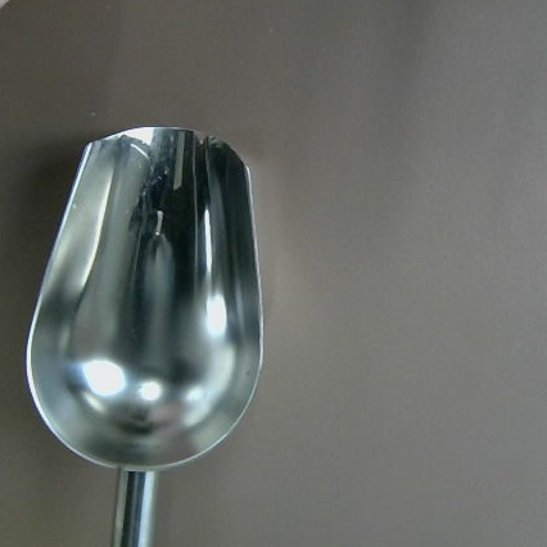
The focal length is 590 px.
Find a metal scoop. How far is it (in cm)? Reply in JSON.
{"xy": [144, 346], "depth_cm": 26.6}
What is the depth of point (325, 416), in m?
0.307
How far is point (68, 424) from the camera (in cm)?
25.1
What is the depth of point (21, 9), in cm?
26.0
